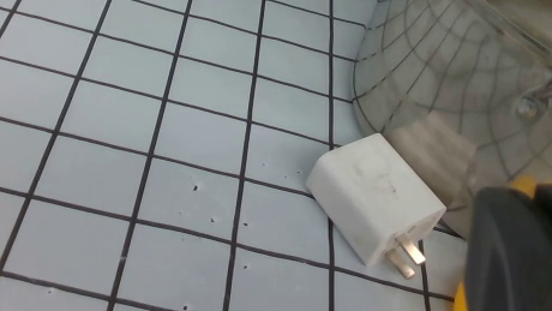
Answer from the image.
The object referred to as the white charger plug is roughly 71 millimetres long.
The real-world width of the white charger plug is close to 48 millimetres.
